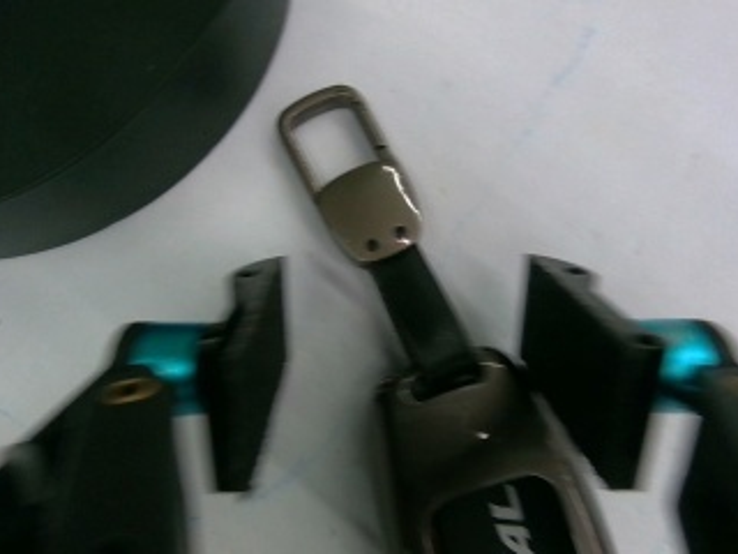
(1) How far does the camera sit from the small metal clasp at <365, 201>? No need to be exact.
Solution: 109 millimetres
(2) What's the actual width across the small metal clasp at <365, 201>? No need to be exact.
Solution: 21 millimetres
